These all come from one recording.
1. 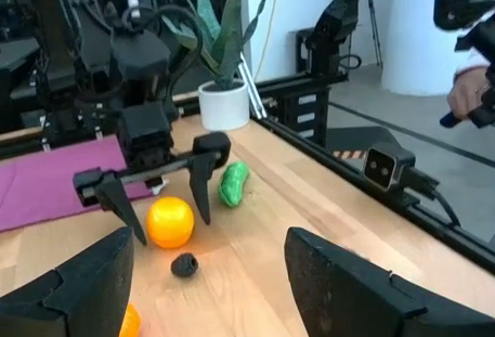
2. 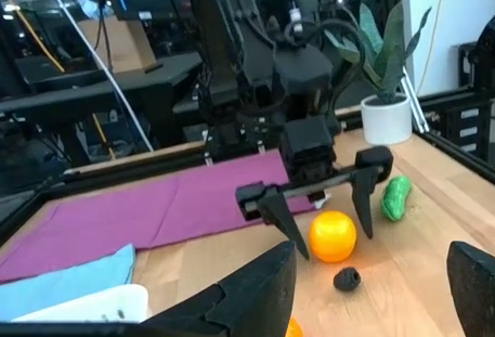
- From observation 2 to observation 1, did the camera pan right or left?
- right
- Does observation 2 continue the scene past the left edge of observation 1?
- yes
